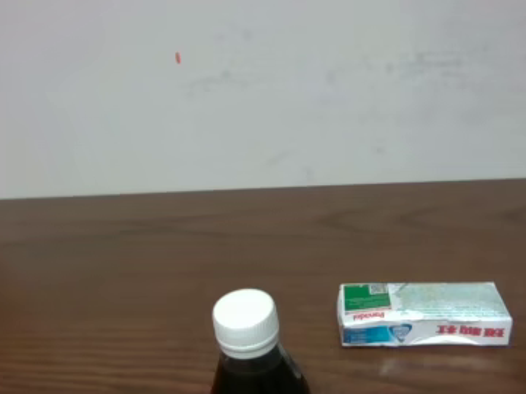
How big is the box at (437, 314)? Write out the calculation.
True size: about 11.9 cm
Edge pixels: (338, 314), (509, 314)
Size in pixels = 509 - 338 = 171 px
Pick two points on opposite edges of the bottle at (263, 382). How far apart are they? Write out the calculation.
True size: about 4.7 cm
Edge pixels: (212, 386), (304, 380)
Size in pixels = sqrt((304 - 212)^2 + (386 - 380)^2) = 92 px
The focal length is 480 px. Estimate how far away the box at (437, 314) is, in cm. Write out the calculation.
Depth = focal length * true size / size in pixels = 480 * 11.9 / 171 = 33.4 cm
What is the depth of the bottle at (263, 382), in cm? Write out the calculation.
Depth = focal length * true size / size in pixels = 480 * 4.7 / 92 = 24.5 cm
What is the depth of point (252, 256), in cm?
47.5
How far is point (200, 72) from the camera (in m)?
0.539
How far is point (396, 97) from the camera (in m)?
0.539
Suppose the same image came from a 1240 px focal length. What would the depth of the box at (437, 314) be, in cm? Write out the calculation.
Depth = focal length * true size / size in pixels = 1240 * 11.9 / 171 = 86.3 cm
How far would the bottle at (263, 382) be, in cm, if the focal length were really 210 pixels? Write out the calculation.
Depth = focal length * true size / size in pixels = 210 * 4.7 / 92 = 10.7 cm
